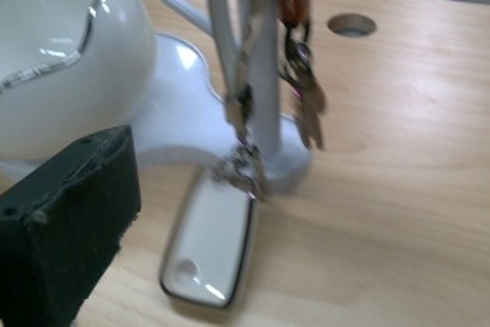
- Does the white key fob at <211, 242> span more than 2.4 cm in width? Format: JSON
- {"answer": true}
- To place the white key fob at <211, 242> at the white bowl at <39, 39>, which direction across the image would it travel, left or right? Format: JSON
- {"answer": "left"}
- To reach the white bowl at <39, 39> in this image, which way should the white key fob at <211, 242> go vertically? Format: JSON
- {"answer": "up"}
